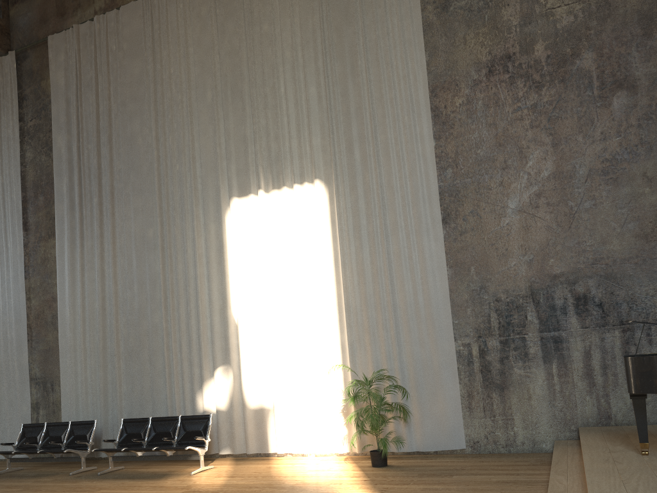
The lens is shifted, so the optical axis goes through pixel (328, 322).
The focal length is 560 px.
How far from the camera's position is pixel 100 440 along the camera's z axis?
10701 millimetres

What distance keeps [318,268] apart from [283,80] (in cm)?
329

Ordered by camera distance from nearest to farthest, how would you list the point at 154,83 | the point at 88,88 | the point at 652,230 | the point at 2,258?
the point at 652,230, the point at 154,83, the point at 88,88, the point at 2,258

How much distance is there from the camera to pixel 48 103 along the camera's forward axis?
1182 cm

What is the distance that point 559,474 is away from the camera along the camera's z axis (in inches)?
221

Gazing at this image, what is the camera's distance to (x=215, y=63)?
32.9 feet

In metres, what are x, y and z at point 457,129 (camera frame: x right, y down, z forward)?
(1.93, -2.88, 8.44)

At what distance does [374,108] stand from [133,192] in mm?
4813

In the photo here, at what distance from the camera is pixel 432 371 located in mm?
8290

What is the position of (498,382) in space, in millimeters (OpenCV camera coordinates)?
(2424, 849, 8053)

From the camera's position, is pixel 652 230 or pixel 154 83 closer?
pixel 652 230

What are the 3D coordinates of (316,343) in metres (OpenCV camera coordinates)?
(-0.19, 0.33, 8.99)

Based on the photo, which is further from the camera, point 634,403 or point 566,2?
point 566,2

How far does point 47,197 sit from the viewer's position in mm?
11718

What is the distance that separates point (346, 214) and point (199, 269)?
2.86 m

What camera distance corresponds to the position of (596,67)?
7.73 metres

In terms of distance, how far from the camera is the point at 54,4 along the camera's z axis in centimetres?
1187

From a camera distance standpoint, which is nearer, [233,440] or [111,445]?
[233,440]

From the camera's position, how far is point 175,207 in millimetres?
10187

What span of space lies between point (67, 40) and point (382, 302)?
871 centimetres

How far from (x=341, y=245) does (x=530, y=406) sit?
3668 mm

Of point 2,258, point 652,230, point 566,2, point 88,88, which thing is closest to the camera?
point 652,230

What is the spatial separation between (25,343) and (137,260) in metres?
3.31
